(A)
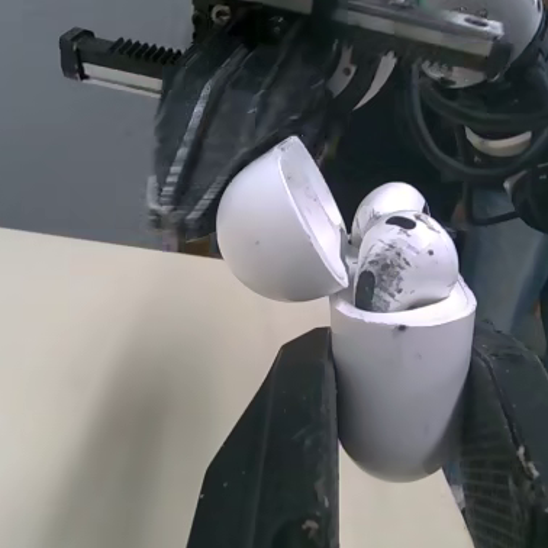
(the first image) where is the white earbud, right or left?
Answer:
right
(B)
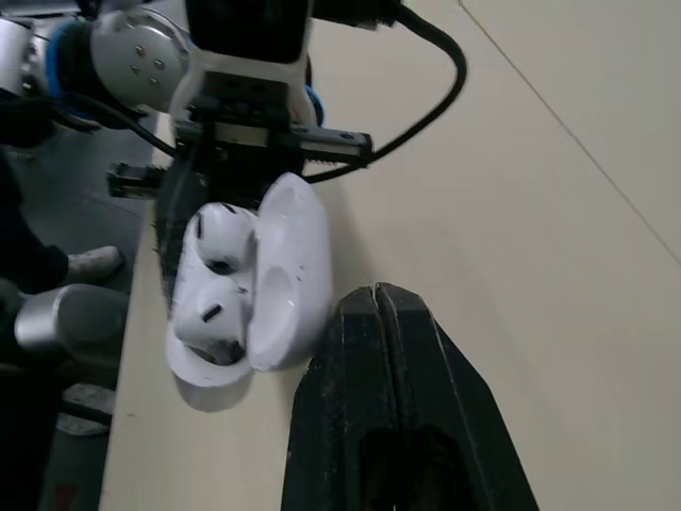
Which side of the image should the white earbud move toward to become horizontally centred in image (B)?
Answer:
right
